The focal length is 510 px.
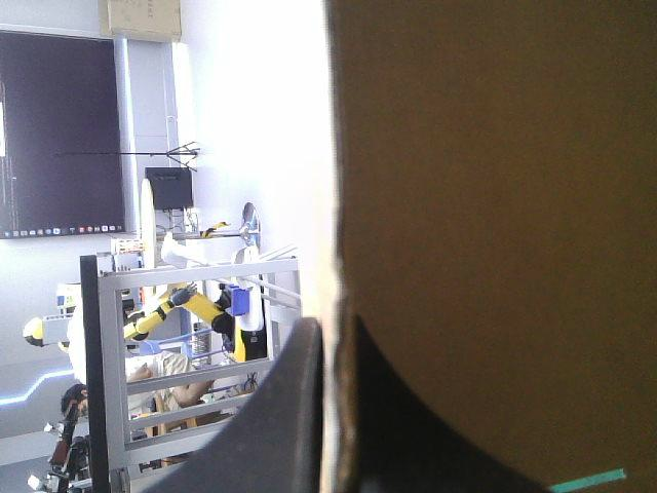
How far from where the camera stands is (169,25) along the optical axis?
12.088 ft

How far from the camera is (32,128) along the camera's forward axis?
3.224 m

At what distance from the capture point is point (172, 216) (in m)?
3.406

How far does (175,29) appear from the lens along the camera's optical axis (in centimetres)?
369.5

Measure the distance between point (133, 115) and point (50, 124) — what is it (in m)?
0.508

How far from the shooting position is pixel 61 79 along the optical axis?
10.956 ft

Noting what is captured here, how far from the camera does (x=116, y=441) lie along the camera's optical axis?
3.916 ft

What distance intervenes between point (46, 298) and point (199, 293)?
141.6 centimetres

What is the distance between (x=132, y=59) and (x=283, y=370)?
3894mm

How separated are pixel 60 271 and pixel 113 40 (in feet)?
5.285

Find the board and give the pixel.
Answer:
[493,205]

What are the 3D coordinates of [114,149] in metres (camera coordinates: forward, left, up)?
(3.411, 1.401, 0.478)

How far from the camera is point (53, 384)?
308.8 cm

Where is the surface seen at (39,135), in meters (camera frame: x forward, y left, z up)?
(3.236, 1.797, 0.543)

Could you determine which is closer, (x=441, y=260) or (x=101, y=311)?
(x=441, y=260)

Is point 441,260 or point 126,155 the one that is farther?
point 126,155

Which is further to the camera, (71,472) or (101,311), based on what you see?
(71,472)

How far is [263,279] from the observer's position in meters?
1.950
